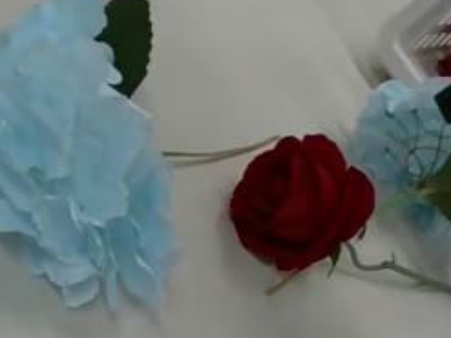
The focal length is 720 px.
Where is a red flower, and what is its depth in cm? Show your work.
Location: (298, 196)
Edges: (249, 250), (344, 160)
Apparent span = sqrt((344 - 249)^2 + (250 - 160)^2) = 131 px
Physical span: about 8.6 cm
Depth = focal length * physical span / apparent span = 720 * 8.6 / 131 = 47.3 cm
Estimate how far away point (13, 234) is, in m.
0.367
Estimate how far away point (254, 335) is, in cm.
43.8
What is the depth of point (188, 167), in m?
0.482
